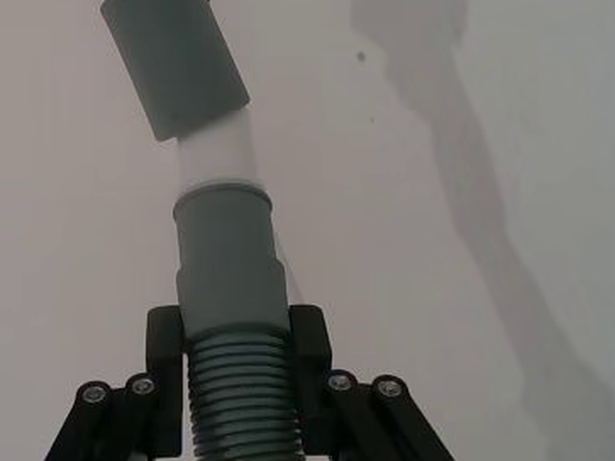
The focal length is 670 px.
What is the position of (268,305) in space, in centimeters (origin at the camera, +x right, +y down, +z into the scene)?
(-1.0, 1.8, 16.2)

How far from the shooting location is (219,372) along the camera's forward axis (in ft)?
0.506

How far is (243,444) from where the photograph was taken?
0.489 feet

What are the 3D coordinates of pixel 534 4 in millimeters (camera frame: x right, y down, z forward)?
(62, -63, 196)

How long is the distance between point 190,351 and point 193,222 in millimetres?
32

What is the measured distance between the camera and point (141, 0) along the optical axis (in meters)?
0.163

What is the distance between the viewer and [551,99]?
7.73 inches

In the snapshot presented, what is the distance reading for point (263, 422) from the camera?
0.498 feet

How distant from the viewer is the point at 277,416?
0.154 meters

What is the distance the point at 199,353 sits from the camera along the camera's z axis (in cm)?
15.6

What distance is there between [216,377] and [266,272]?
29mm

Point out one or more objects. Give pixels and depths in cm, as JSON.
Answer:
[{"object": "ribbed grey hose", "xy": [238, 409], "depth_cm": 15.1}]

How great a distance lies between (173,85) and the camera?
16.7 centimetres
